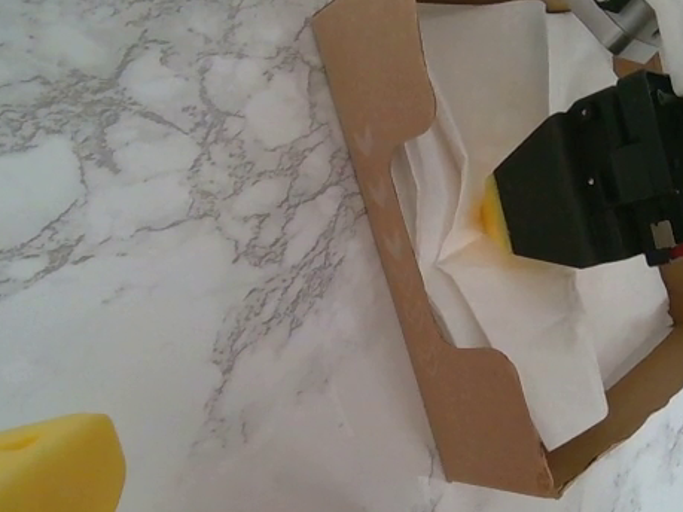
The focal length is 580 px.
In the gripper's own coordinates, how far up or down is the box @ [366, 32] from its approach axis (cm)? Leave out the unit. Positive means up.
Answer: 4.3
If the gripper were to line up with the box @ [366, 32], would it shift left or right?
Answer: left
How far ahead of the fingertips is the box @ [366, 32], measured along the gripper's pointing direction (cm)? Leave out the unit.
Answer: 16.4
